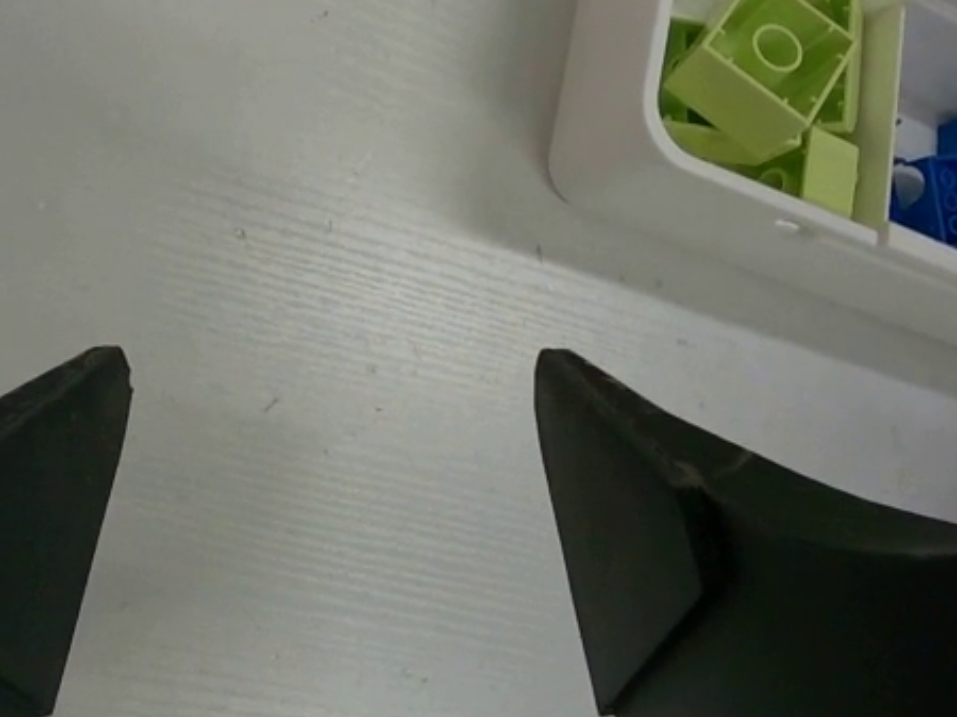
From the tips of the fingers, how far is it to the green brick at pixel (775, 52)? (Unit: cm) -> 13.9 centimetres
